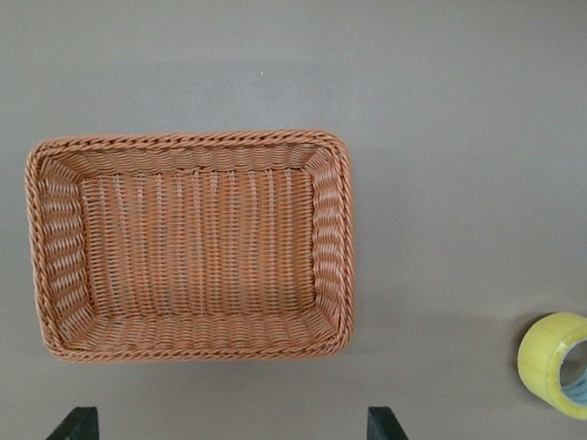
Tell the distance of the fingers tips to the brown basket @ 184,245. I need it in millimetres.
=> I'd put it at 400 mm.
